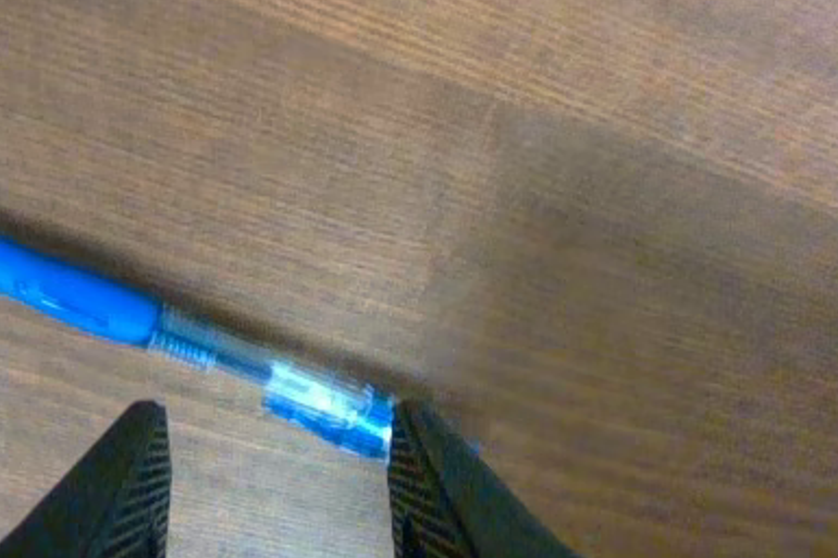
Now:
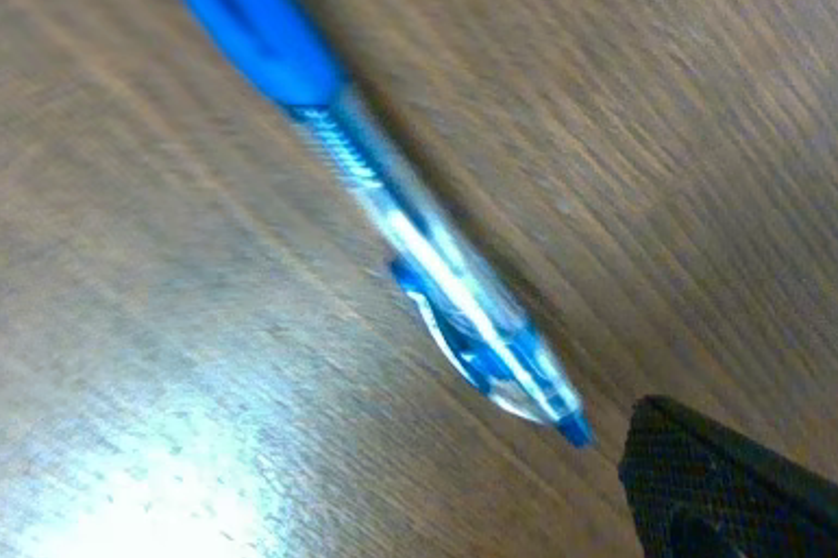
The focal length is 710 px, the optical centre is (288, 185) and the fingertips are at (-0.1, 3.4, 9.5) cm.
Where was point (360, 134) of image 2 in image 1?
[189, 336]
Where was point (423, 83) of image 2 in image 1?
[221, 281]
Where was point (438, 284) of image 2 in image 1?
[300, 402]
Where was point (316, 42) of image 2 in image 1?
[130, 298]
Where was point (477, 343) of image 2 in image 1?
[346, 429]
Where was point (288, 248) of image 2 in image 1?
[192, 425]
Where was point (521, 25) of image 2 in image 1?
[264, 217]
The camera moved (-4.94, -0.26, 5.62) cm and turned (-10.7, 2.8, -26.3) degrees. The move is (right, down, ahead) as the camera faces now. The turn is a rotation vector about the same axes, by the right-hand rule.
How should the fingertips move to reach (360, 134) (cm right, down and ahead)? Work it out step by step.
In image 1: (189, 336)
Lens distortion: small
Without the rotation = (189, 336) rotated by (10.7, -2.8, 26.3) degrees = (130, 140)
Disparity in x = 130 - 360 = -230 px
Pixels from centre = 130 - 288 = -158 px
Depth = (focal length × move right - pixels from centre × move ahead) / disparity = (710 × (-4.94) - (-158) × 5.62) / (-230) = (-3507.4 - (-887.96)) / (-230) = -2619.44 / (-230) = 11.4 cm
Right of the camera = (x - centre x) × depth / focal length = (360 - 288) × 11.4 / 710 = 1.2 cm
Down from the camera = (y - centre y) × depth / focal length = (134 - 185) × 11.4 / 710 = -0.8 cm
From the fingertips = (right, down, depth) - fingertips = (1.2, -0.8, 11.4) - (-0.1, 3.4, 9.5) = (1.3, -4.2, 1.9) cm
Would the fingertips close on that exact spot? no
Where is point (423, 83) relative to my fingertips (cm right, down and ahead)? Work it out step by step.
In image 1: (221, 281)
Lens distortion: small
Without the rotation = (221, 281) rotated by (10.7, -2.8, 26.3) degrees = (181, 105)
Disparity in x = 181 - 423 = -242 px
Pixels from centre = 181 - 288 = -107 px
Depth = (focal length × move right - pixels from centre × move ahead) / disparity = (710 × (-4.94) - (-107) × 5.62) / (-242) = (-3507.4 - (-601.34)) / (-242) = -2906.06 / (-242) = 12.0 cm
Right of the camera = (x - centre x) × depth / focal length = (423 - 288) × 12.0 / 710 = 2.3 cm
Down from the camera = (y - centre y) × depth / focal length = (83 - 185) × 12.0 / 710 = -1.7 cm
From the fingertips = (right, down, depth) - fingertips = (2.3, -1.7, 12.0) - (-0.1, 3.4, 9.5) = (2.4, -5.1, 2.5) cm
Would the fingertips close on that exact spot? no
